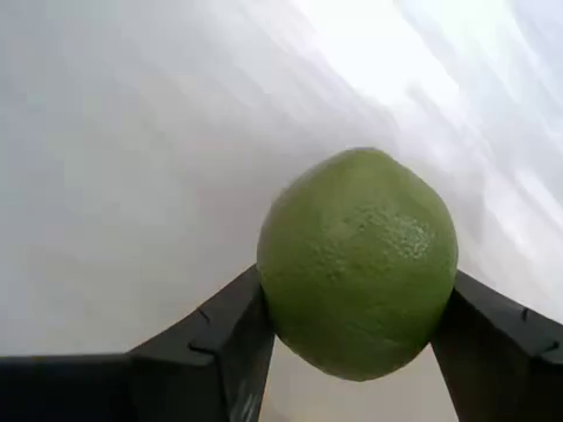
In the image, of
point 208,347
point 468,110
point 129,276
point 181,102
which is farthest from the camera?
point 129,276

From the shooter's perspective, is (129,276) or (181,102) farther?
(129,276)

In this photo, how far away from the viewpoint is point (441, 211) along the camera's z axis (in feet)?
0.263

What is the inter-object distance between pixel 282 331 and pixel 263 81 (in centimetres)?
10.8

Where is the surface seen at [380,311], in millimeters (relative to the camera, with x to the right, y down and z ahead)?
(20, 20, 74)

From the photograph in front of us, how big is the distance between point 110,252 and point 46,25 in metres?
0.102

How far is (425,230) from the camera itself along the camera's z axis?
7.5 cm

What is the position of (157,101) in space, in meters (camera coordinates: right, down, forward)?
(-0.052, -0.047, 0.167)

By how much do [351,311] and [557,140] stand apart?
0.125 metres

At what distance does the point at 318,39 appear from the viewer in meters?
0.150

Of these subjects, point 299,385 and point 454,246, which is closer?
point 454,246

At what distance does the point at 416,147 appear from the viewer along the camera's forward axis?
0.495ft

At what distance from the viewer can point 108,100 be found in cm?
17.1

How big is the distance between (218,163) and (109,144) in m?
0.051

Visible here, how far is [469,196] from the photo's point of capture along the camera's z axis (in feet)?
0.495

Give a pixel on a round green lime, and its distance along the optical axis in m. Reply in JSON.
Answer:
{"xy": [358, 264], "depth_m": 0.074}

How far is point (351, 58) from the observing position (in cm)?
14.9

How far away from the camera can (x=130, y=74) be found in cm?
16.7
